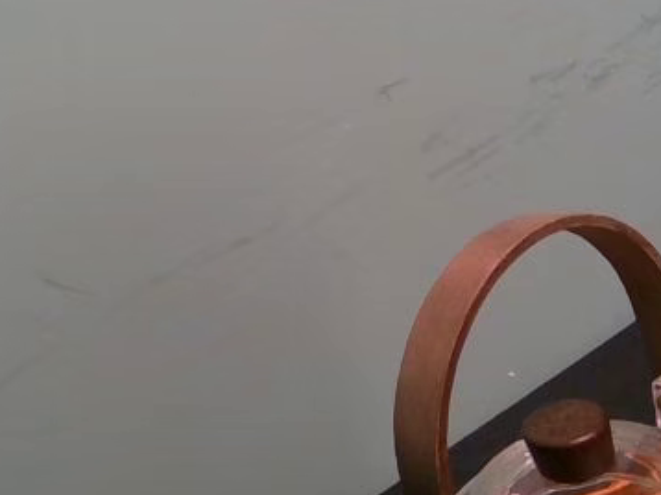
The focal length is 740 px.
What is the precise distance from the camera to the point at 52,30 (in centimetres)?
35.2

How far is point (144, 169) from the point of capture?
37.7 cm

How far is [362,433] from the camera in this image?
44.1 cm

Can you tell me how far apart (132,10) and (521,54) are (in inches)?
8.89

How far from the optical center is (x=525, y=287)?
17.82 inches

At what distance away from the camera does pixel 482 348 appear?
450 mm

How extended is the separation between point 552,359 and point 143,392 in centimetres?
25.5

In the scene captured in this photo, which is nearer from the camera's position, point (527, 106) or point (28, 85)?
point (28, 85)

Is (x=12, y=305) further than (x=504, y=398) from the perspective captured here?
No

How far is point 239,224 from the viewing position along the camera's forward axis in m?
0.396

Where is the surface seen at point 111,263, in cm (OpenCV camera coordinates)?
(-11.5, 0.8, 37.8)

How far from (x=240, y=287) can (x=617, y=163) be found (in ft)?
0.829

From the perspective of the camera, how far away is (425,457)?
19.4 centimetres

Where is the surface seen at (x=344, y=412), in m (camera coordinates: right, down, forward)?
(0.007, 0.098, 0.434)

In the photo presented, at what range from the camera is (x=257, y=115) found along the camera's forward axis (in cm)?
39.1

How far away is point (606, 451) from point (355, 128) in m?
0.243

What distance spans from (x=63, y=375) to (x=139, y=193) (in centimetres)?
10.6

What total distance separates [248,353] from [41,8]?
21.0 cm

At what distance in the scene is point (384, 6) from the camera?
1.329 ft

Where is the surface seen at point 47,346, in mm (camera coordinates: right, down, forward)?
(-149, 52, 375)
